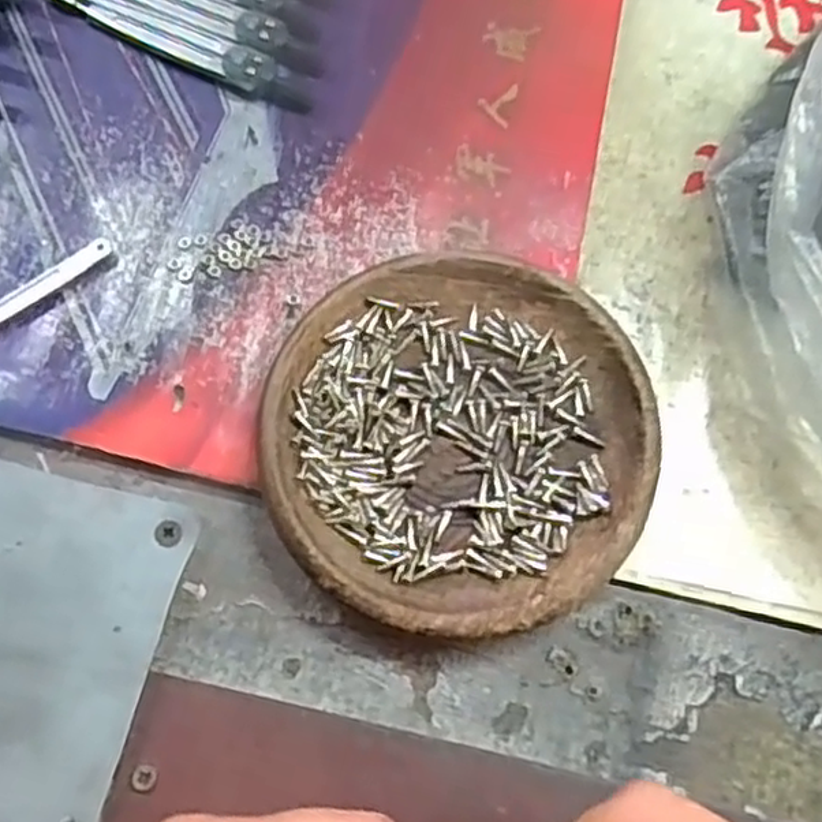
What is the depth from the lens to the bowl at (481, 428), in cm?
26.7
